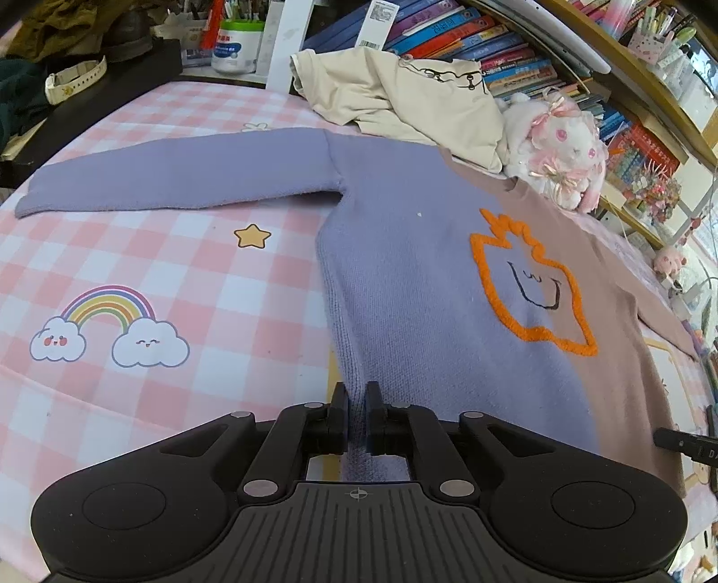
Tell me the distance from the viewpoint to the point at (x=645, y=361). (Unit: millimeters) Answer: The camera sees the point at (x=645, y=361) at a depth of 270 millimeters.
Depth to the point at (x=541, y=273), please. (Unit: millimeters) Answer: The point at (x=541, y=273) appears at a camera distance of 295 millimeters.
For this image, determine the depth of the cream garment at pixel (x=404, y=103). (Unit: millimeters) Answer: Looking through the camera, the cream garment at pixel (x=404, y=103) is about 396 millimeters away.
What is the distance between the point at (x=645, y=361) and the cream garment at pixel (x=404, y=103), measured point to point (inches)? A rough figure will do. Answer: In the real scene, the point at (x=645, y=361) and the cream garment at pixel (x=404, y=103) are separated by 18 inches, point to point.
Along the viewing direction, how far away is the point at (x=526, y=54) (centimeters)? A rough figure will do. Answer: The camera sees the point at (x=526, y=54) at a depth of 39 centimeters.
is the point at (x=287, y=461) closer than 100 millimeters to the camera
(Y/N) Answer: Y
